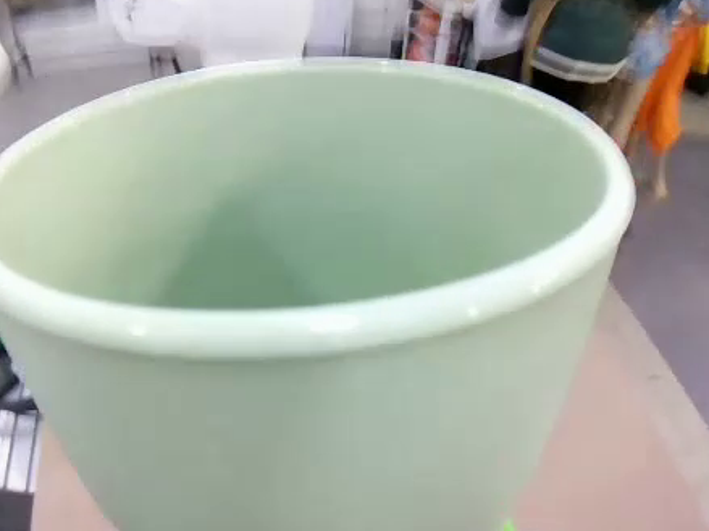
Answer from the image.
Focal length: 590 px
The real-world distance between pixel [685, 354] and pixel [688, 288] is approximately 42cm.
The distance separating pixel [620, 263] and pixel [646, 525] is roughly 194cm.
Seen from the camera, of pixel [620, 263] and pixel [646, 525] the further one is pixel [620, 263].
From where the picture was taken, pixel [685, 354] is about 183cm away.
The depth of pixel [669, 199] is 268cm.
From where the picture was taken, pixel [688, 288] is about 213cm away.
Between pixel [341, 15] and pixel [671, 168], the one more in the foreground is pixel [671, 168].
